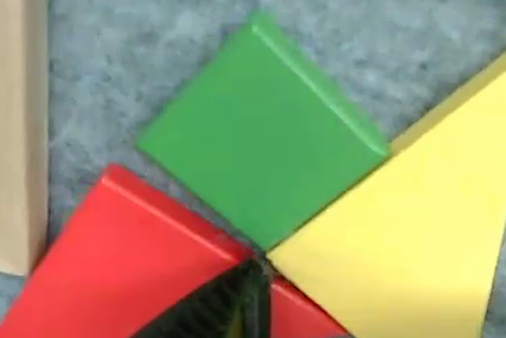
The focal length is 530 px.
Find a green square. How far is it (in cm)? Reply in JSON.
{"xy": [260, 129], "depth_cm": 9.8}
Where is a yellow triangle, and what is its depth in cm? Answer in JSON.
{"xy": [431, 243], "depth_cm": 10.9}
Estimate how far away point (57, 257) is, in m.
0.119
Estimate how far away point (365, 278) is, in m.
0.115
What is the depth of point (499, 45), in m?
0.099
